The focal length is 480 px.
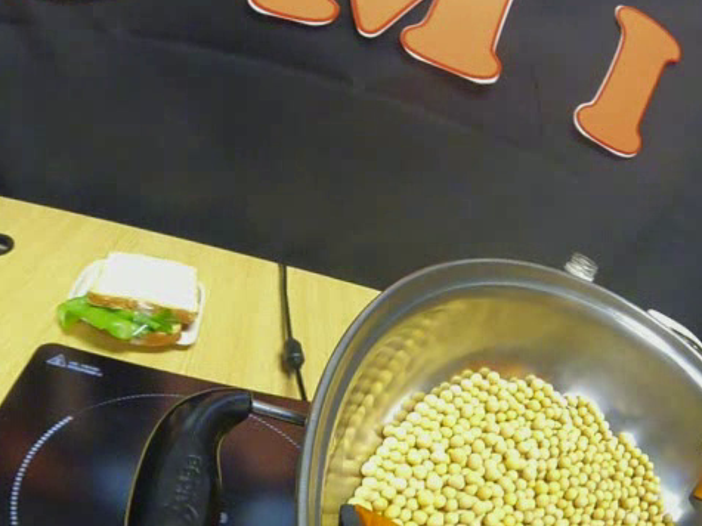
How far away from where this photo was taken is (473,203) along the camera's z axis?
2.435 feet

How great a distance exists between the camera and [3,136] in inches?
23.41

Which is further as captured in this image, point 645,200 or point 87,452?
point 645,200

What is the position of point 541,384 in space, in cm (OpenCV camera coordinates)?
(11.4, 7.6, 25.2)

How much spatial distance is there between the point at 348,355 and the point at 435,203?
2.025ft

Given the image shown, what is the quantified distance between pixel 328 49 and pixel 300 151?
0.176 m

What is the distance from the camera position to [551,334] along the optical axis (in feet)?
0.826

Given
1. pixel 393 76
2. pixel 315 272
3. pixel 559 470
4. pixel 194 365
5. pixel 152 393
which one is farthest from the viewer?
pixel 315 272

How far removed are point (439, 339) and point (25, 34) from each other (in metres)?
0.731

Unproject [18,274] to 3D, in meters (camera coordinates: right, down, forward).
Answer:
(-0.379, 0.007, 0.447)

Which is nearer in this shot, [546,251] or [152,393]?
[152,393]

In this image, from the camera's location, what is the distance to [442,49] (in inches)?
23.23

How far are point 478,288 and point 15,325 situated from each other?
41.8 centimetres

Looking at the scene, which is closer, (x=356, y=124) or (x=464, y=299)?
(x=464, y=299)

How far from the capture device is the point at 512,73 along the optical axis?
0.615 metres

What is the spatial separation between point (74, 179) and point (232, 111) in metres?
0.289

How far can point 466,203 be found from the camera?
74.2 cm

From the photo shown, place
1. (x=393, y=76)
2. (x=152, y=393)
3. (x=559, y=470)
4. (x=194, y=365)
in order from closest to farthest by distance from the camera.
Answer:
(x=559, y=470), (x=152, y=393), (x=194, y=365), (x=393, y=76)

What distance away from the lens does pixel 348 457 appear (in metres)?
0.170

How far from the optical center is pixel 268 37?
1.892 ft

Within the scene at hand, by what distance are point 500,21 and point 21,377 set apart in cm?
72.9

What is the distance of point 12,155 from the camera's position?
61.6 centimetres

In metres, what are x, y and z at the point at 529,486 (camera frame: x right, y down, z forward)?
(0.093, 0.117, 0.194)
